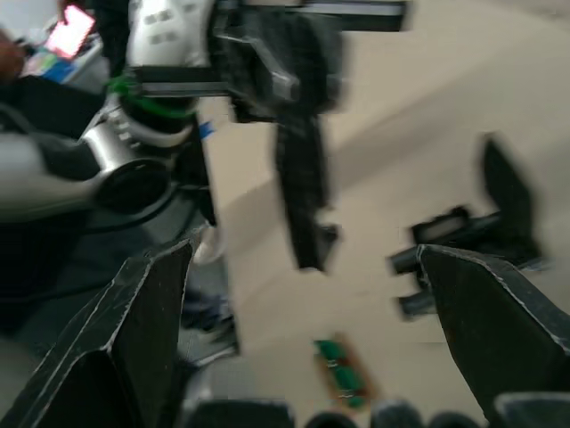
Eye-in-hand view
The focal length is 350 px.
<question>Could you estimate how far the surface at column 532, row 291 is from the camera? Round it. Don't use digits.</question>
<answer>Three inches</answer>
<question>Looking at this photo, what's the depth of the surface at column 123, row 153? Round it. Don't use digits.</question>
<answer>Twelve inches</answer>
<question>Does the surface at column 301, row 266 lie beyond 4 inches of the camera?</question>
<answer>Yes</answer>
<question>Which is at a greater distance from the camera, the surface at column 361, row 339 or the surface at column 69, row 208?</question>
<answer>The surface at column 69, row 208</answer>
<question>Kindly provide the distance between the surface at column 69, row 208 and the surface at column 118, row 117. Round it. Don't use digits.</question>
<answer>Three inches</answer>
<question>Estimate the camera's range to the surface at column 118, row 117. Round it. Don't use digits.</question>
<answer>Eleven inches</answer>
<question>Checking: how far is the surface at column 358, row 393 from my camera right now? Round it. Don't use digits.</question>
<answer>Nine inches</answer>
